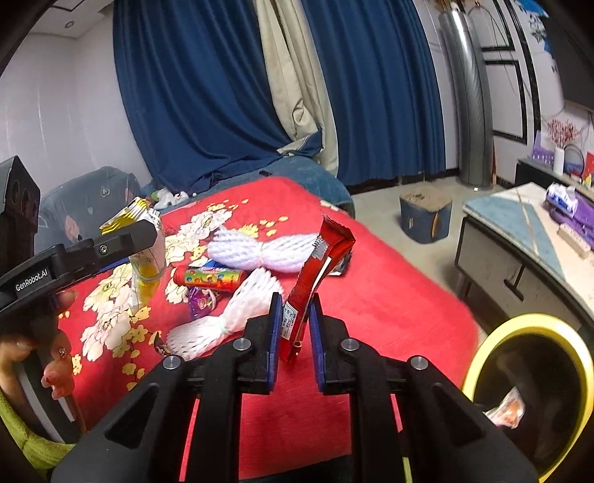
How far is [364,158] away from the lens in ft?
5.870

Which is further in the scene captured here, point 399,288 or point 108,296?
point 108,296

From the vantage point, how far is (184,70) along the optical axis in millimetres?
1212

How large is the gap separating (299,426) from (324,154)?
1.870 m

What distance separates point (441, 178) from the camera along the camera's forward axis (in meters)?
1.933

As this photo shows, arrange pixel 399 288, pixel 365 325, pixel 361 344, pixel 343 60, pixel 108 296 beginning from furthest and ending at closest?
1. pixel 343 60
2. pixel 108 296
3. pixel 399 288
4. pixel 365 325
5. pixel 361 344

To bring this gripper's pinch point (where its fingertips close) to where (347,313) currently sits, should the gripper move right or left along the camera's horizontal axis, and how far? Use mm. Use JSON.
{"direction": "right", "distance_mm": 52}

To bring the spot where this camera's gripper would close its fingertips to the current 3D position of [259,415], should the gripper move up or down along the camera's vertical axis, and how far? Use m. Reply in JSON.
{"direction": "down", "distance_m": 0.104}

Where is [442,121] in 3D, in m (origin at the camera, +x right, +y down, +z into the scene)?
(1.376, -1.146, 1.575)

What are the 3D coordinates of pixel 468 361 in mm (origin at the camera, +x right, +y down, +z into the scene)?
(176, 120, 158)

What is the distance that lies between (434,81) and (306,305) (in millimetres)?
2320

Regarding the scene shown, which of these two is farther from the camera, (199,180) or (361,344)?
(199,180)

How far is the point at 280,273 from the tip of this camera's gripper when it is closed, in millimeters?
173

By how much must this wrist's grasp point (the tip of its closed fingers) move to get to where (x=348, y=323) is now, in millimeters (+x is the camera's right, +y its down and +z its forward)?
(51, 41, 80)

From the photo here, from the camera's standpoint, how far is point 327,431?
0.427 ft

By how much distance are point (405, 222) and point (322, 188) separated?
2.037 ft

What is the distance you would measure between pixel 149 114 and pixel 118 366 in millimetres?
1815

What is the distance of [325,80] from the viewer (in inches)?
57.30

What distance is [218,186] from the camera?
52.68 inches

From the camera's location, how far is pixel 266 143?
1.612 m

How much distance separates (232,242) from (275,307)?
194 millimetres

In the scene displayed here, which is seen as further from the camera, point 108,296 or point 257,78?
point 257,78

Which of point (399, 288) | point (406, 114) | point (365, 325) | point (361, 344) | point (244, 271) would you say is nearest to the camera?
point (361, 344)

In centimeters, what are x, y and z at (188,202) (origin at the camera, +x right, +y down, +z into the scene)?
(-62.6, -24.6, 122.0)

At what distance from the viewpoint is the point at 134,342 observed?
0.225 metres

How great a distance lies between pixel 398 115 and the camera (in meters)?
1.587

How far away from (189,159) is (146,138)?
1.394ft
